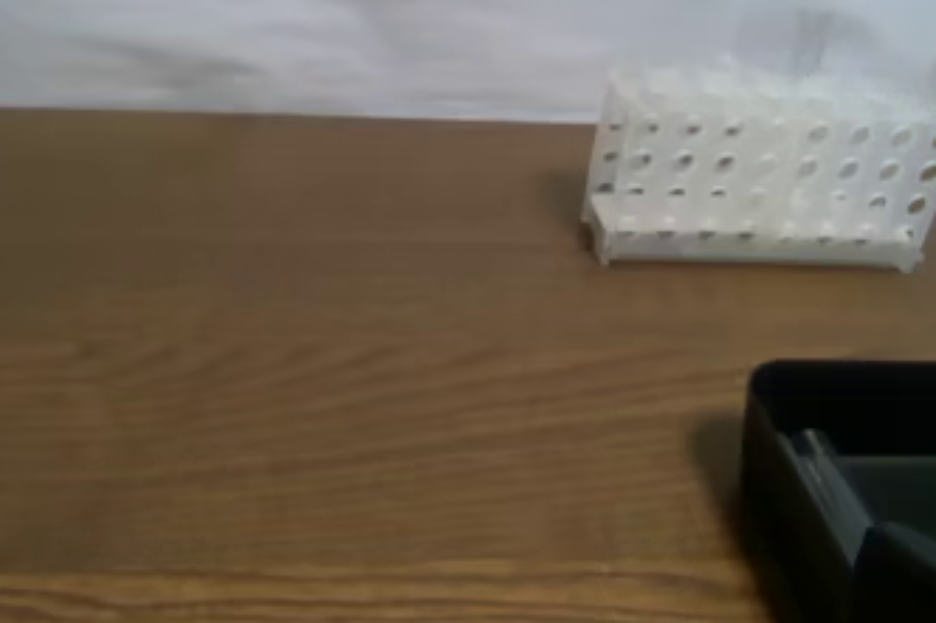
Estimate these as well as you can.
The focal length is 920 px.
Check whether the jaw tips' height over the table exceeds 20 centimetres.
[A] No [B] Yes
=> A
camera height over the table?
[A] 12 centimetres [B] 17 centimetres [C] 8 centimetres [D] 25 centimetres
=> D
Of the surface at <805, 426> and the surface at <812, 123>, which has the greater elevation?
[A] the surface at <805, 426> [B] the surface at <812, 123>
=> B
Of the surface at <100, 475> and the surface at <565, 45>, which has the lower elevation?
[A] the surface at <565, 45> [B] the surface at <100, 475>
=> B
